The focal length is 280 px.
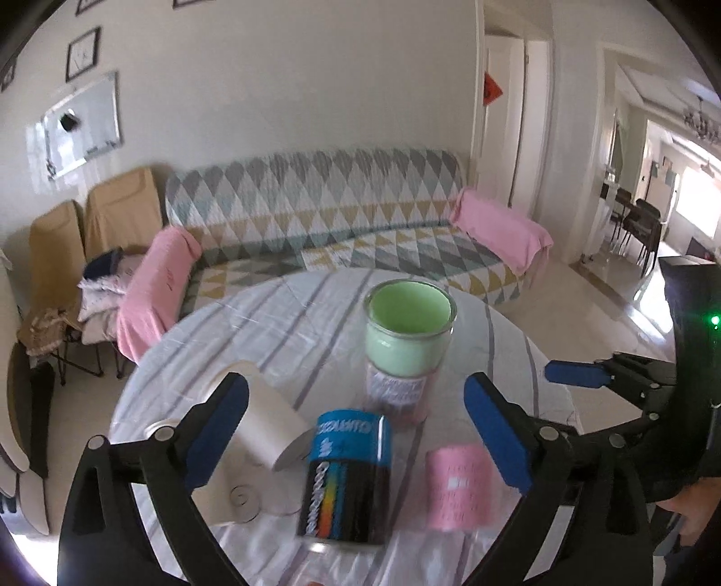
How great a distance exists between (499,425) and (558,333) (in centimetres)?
169.3

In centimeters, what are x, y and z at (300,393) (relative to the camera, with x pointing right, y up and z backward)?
(-5.6, -10.1, -27.5)

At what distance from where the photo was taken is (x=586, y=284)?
175.2cm

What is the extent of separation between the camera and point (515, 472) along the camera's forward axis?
0.06m

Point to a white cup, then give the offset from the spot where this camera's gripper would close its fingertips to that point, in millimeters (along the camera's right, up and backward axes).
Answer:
[266, 424], offset (-68, -64, -61)

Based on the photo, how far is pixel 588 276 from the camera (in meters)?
1.87

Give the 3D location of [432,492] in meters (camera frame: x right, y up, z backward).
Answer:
(0.058, -0.144, -0.161)

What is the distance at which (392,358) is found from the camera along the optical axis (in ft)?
0.61

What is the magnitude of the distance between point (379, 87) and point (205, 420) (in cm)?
159.6

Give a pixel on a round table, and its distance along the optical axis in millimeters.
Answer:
(469, 338), 333 millimeters

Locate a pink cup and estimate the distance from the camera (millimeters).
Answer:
(457,487), 149 millimeters

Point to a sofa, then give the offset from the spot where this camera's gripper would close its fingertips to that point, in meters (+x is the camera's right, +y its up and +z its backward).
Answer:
(324,212), offset (-0.135, 0.429, -1.115)

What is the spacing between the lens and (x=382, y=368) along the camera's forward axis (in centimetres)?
19.7

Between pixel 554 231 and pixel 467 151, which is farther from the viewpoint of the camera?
pixel 554 231

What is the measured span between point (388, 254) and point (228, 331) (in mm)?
947

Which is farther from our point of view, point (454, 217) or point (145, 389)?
point (454, 217)

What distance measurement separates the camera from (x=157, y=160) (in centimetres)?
98.9

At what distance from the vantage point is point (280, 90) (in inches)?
40.53

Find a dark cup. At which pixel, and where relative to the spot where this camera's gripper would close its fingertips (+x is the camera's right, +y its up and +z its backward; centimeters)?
[347,477], offset (-0.4, -8.4, -2.4)

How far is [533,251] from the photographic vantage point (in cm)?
104.1

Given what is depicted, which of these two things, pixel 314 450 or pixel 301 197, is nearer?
pixel 314 450

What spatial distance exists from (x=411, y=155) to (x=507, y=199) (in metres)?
1.51

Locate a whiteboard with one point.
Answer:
(81, 124)
